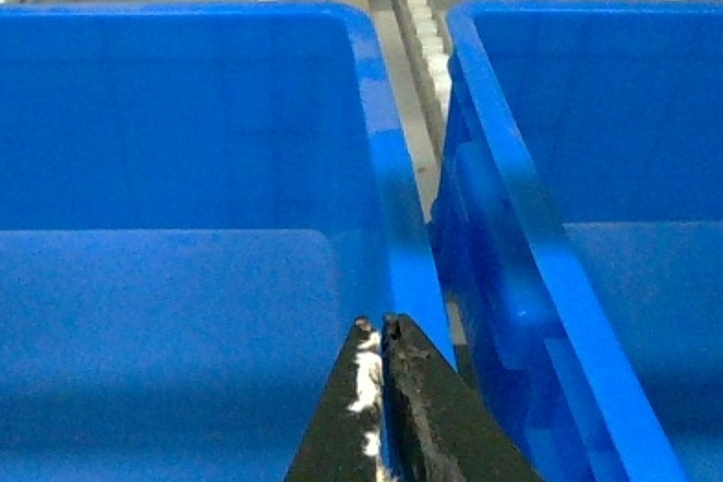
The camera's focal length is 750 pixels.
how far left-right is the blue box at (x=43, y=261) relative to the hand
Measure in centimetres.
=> Left: 17.3 cm.
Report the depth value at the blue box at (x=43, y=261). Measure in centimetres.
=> ~45.9 cm.
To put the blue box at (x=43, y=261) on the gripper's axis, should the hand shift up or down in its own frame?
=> Down.
